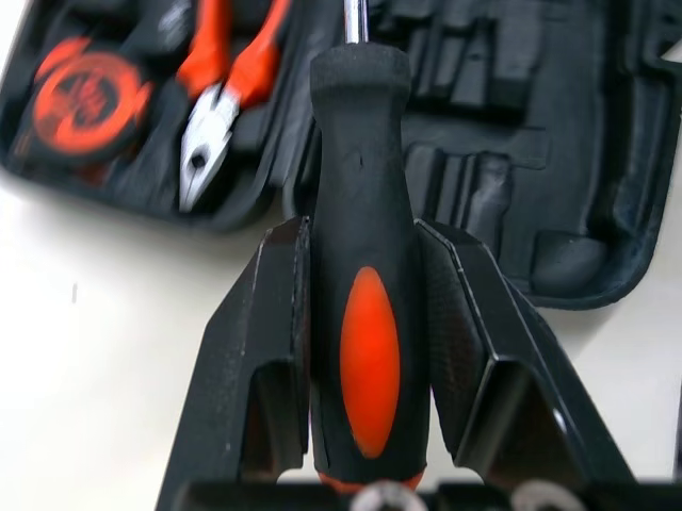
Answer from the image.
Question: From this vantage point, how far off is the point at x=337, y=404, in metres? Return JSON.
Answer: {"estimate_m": 0.08}

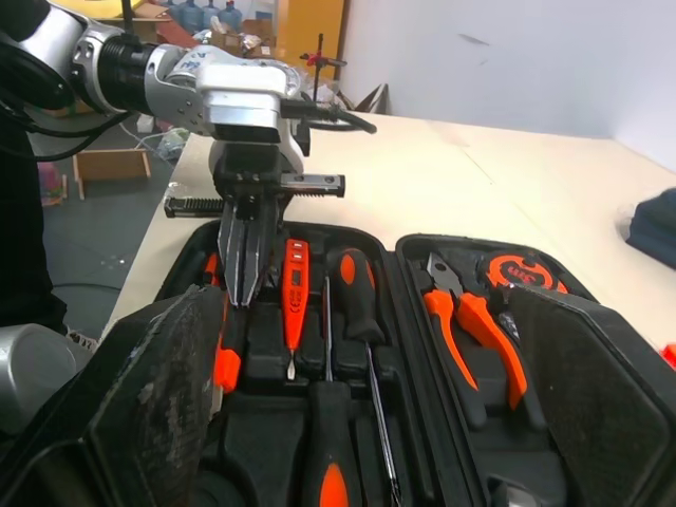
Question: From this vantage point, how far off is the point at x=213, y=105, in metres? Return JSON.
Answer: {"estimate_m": 0.21}

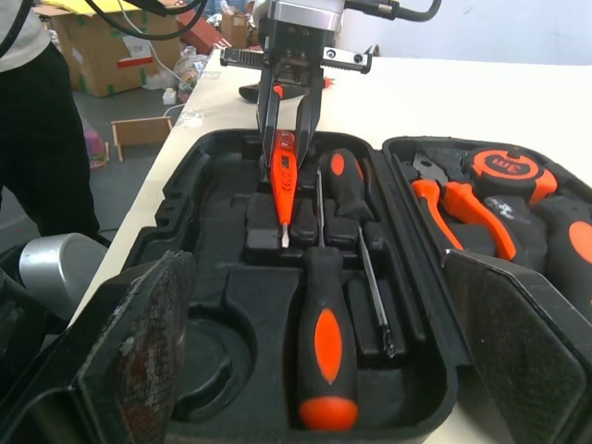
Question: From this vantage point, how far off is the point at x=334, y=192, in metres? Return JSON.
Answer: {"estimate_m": 0.25}

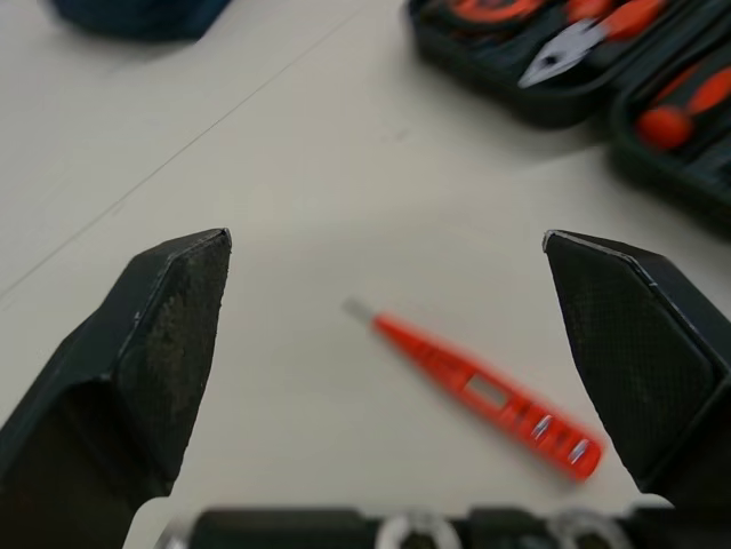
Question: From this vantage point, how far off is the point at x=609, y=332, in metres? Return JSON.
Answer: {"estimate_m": 0.08}

